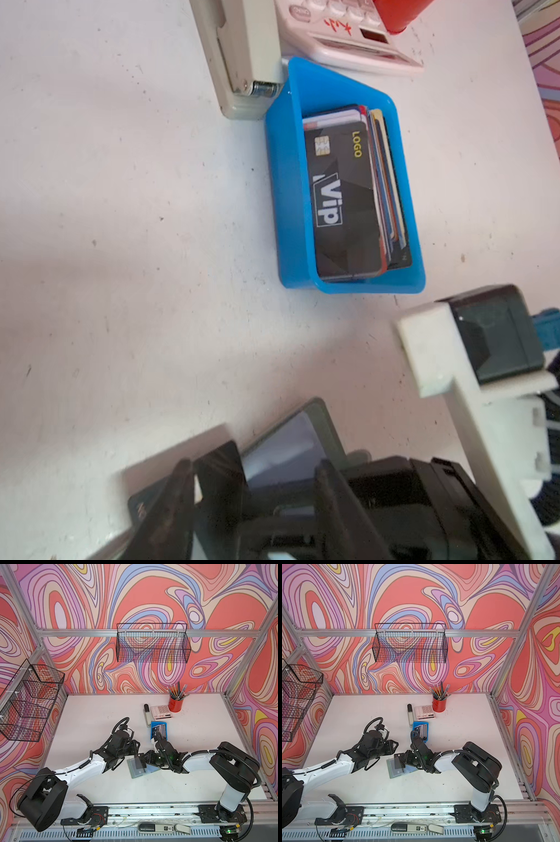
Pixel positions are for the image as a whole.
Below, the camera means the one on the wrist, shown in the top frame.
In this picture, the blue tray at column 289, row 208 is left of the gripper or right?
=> Right.
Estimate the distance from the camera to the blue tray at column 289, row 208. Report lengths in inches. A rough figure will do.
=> About 8 inches.
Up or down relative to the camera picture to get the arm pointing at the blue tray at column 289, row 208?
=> Up.
